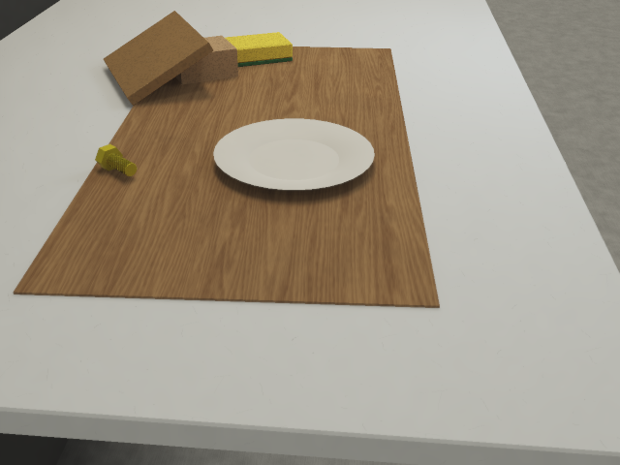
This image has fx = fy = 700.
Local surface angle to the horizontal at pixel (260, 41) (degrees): 1
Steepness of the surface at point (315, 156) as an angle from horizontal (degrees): 0
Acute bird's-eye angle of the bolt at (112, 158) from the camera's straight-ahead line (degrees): 47
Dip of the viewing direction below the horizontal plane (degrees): 33
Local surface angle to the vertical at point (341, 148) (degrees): 68
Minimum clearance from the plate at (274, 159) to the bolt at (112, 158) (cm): 8.6
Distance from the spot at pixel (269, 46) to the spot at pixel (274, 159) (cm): 34.3
